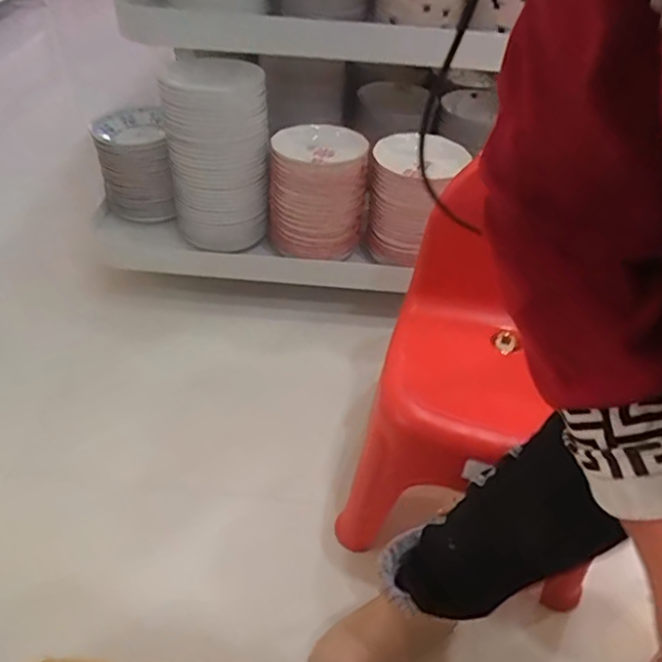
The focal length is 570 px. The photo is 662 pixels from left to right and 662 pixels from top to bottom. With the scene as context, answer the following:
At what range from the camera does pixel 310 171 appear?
1042 millimetres

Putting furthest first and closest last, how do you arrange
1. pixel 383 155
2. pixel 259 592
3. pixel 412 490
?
1. pixel 383 155
2. pixel 259 592
3. pixel 412 490

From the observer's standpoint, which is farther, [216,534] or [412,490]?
[216,534]

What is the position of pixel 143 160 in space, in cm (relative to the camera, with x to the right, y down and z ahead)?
(-40.3, -36.5, 121.6)

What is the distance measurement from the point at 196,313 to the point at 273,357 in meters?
0.197

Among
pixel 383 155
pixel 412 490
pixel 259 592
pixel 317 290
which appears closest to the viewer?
pixel 412 490

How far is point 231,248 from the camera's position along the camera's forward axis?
1.228 meters

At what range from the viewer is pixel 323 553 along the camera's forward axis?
36.71 inches

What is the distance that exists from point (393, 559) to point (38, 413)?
921 mm

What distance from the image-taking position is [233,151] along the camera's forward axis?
1.112 metres

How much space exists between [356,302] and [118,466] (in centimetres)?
61.3

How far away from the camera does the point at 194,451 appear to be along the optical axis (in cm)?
122.6

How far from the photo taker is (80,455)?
128.3 cm

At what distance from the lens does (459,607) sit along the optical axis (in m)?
0.674

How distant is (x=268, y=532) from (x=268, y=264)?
0.546 meters

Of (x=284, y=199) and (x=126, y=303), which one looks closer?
(x=284, y=199)

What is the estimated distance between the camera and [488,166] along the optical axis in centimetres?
35.4

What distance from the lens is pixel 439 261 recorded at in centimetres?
82.0

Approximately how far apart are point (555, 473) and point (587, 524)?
6.7cm

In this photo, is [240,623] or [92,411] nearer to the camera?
[240,623]

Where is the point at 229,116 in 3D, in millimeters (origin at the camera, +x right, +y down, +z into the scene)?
(-198, -420, 1112)

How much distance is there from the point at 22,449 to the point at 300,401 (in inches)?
24.74

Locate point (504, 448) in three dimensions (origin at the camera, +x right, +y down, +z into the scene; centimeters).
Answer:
(22.6, 15.4, 74.1)
